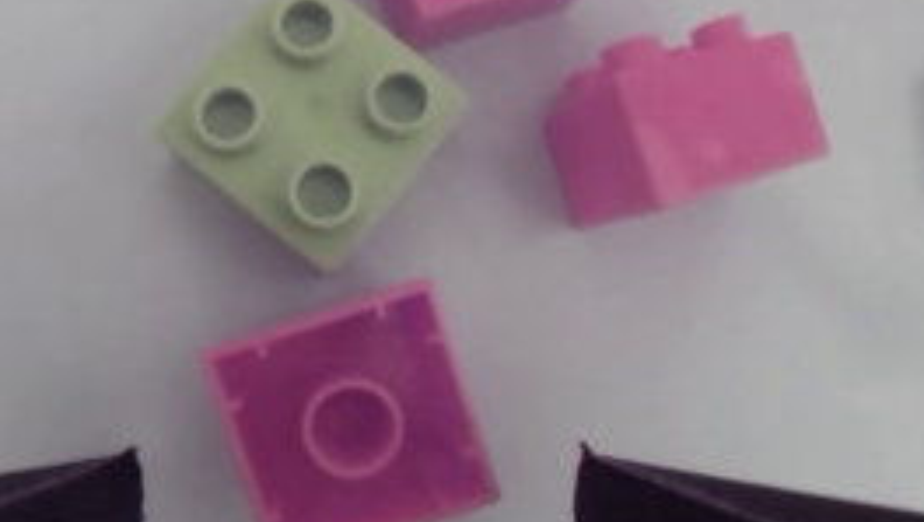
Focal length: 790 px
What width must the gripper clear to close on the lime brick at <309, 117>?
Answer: 31 mm
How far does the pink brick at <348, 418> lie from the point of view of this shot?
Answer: 104 mm
